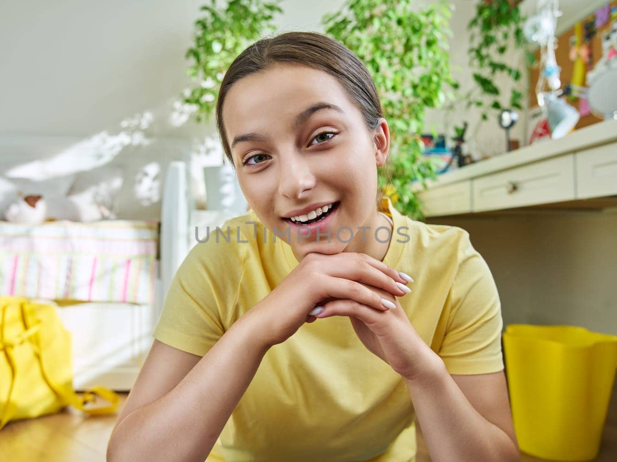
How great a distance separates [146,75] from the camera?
285cm

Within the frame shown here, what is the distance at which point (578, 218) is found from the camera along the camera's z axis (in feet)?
8.03

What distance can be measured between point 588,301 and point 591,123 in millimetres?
783

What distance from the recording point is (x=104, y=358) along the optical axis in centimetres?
190

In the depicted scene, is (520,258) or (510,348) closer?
(510,348)

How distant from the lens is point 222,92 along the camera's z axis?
74 cm

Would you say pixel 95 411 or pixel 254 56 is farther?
pixel 95 411

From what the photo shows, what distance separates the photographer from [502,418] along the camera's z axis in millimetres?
693

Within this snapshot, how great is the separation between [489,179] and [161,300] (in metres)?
1.26

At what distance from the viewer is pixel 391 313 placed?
618mm

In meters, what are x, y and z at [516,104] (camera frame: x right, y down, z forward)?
(0.90, -0.55, 2.27)

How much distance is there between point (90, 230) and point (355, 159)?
5.00 feet

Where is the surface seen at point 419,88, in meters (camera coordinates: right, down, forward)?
(0.42, -0.54, 1.97)

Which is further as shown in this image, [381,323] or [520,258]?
[520,258]

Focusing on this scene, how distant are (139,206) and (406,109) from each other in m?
1.53

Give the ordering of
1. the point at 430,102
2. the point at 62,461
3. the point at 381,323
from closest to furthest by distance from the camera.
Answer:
the point at 381,323
the point at 62,461
the point at 430,102

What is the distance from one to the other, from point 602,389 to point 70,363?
1623 mm

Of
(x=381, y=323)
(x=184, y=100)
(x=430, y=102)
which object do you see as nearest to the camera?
(x=381, y=323)

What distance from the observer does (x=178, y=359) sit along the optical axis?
2.29ft

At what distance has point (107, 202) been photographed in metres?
2.67

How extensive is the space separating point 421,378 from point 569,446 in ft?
3.03

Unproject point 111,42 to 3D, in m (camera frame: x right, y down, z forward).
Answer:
(-1.08, -1.03, 2.83)

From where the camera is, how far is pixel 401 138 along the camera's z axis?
2093 millimetres
